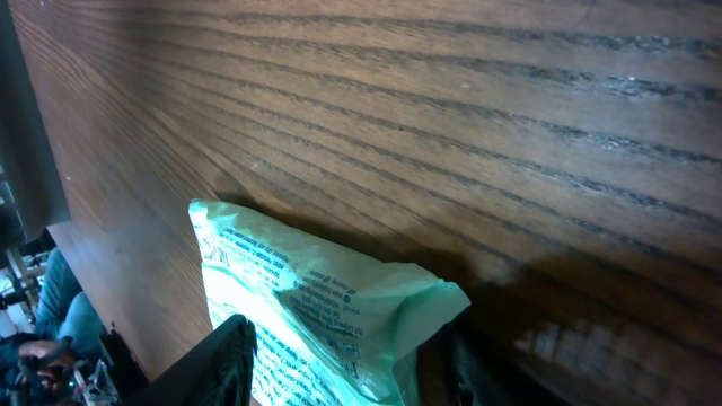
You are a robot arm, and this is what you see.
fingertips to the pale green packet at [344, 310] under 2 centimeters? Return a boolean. True
